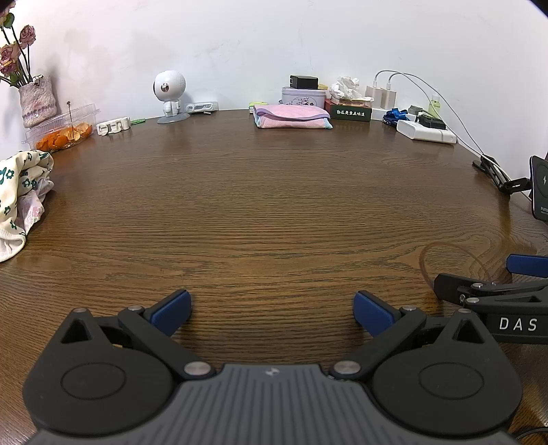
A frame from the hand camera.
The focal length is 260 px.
Question: From this vantage point, how far off is pixel (358,149)? Tell me briefly.
Answer: Its depth is about 15.0 inches.

Question: Can you tell if the table at pixel (274,205) is closer to the camera than pixel (447,121)?
Answer: Yep

Question: Pixel (406,174) is how far from the camera? Tell me briefly.
Answer: Close to 12.4 inches.

Question: How far is pixel (463,83) from me, looking through this camera? Tell me briefly.
Answer: That's 21.1 inches.

Question: Give me the depth of pixel (386,355). Tell me briefly.
Answer: The camera is 2.5 inches from pixel (386,355).

